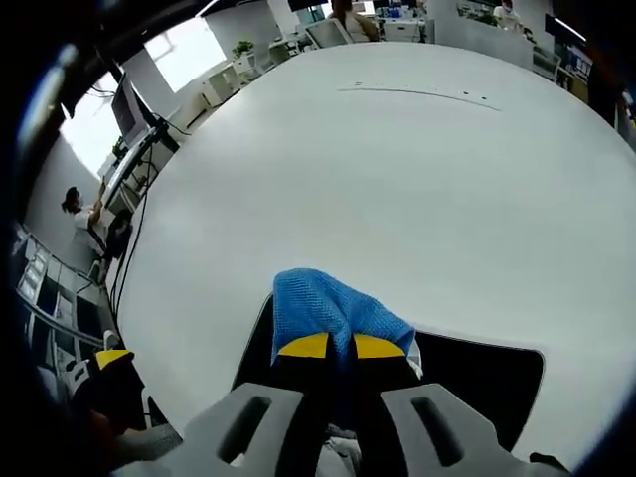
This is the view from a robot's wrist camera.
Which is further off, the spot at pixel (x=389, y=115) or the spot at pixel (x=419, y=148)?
the spot at pixel (x=389, y=115)

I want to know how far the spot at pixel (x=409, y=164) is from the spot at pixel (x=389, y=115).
10.9 cm

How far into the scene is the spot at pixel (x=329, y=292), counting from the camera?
11.8 cm

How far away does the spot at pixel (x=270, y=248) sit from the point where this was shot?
18.7 cm

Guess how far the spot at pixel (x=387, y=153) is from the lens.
20.7 cm

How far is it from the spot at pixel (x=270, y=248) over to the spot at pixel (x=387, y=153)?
15.6 cm

